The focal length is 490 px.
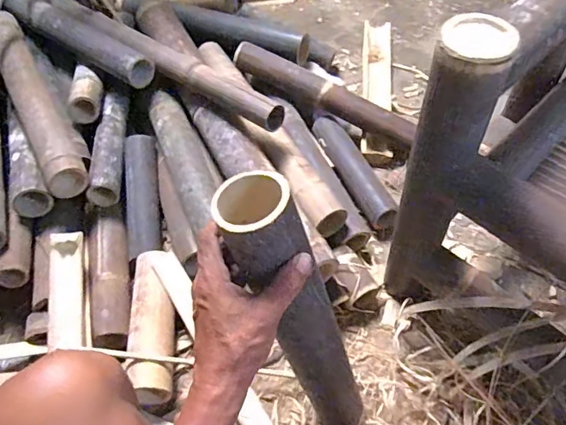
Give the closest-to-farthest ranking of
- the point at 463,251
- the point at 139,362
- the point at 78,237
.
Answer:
1. the point at 139,362
2. the point at 78,237
3. the point at 463,251

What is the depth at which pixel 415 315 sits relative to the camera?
0.755 m

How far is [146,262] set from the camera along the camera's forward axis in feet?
2.773

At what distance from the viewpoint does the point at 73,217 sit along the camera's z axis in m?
0.895

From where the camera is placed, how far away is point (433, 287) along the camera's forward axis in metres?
0.722

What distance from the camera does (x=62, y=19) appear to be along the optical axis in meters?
1.027

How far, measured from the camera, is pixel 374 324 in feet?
2.704

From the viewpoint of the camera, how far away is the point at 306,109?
3.368 ft

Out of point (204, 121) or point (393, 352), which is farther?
point (204, 121)

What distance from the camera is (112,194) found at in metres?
0.879

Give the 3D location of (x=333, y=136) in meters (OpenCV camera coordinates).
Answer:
(0.107, -0.160, 1.021)

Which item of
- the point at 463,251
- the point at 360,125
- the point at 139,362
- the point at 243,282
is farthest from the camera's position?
the point at 360,125

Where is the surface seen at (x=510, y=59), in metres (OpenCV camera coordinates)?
(0.210, -0.141, 0.448)

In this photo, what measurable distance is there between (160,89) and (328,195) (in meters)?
0.415

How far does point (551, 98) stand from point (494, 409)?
0.422 meters

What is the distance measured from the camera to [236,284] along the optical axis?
1.324 ft

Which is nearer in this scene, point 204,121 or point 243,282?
point 243,282

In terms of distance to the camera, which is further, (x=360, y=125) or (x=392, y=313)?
(x=360, y=125)

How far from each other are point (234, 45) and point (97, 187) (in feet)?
1.418

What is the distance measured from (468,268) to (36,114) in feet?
2.530

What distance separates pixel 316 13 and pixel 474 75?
985 millimetres

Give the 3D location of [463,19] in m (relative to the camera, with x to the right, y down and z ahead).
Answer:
(0.174, -0.187, 0.470)

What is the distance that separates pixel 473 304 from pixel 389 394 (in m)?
0.182
